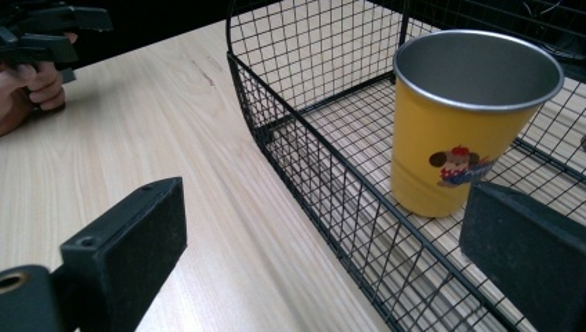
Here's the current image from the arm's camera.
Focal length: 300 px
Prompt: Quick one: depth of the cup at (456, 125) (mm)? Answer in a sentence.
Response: The cup at (456, 125) has a depth from the camera of 156 millimetres.

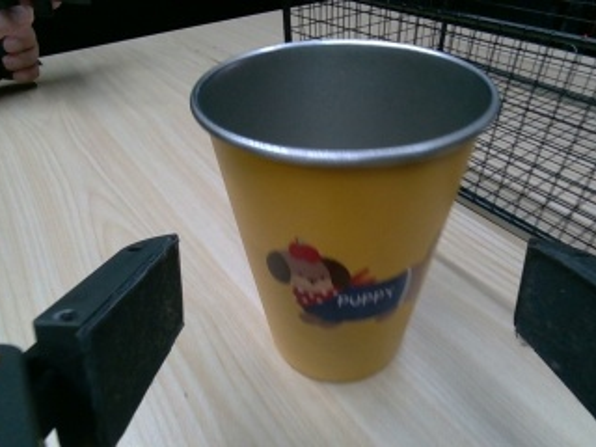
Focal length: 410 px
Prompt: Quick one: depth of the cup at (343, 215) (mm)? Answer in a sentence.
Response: The cup at (343, 215) has a depth from the camera of 101 millimetres.

